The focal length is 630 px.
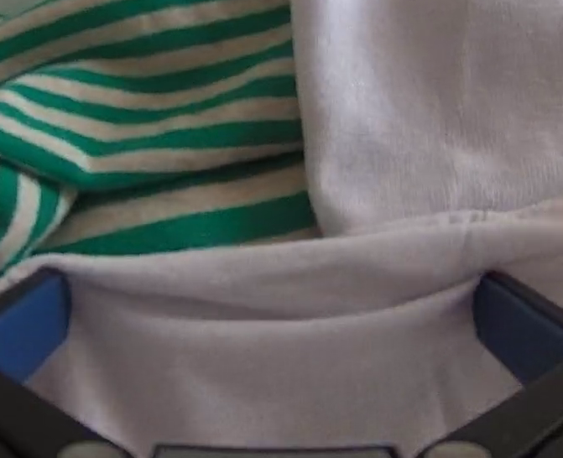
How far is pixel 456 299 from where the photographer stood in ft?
0.442

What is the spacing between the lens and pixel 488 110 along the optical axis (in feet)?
0.465

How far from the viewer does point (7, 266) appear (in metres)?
0.152

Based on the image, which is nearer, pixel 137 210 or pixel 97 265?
pixel 97 265

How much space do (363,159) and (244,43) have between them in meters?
0.060

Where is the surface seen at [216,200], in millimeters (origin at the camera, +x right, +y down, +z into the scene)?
(-17, -8, 165)

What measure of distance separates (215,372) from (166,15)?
105 millimetres

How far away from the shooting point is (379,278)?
0.437 feet

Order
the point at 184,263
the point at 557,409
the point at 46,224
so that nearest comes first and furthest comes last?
the point at 557,409 < the point at 184,263 < the point at 46,224

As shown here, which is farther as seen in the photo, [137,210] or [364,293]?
[137,210]

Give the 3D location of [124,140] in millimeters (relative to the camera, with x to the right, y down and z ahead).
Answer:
(-43, -24, 167)

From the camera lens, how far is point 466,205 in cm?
13.7

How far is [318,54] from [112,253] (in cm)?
7.5

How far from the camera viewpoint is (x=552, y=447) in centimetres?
6.6

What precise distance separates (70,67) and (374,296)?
114mm

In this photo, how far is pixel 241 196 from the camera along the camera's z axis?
165 mm

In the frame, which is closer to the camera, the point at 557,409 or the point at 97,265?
the point at 557,409

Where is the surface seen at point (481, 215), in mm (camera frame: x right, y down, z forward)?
(44, -2, 135)

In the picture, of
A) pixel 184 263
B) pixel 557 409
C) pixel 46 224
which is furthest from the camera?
pixel 46 224

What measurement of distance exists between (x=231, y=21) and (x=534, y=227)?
0.104 m

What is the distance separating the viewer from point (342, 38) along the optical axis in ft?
0.524

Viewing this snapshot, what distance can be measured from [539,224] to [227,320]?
7.3cm

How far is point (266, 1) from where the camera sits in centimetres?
17.5
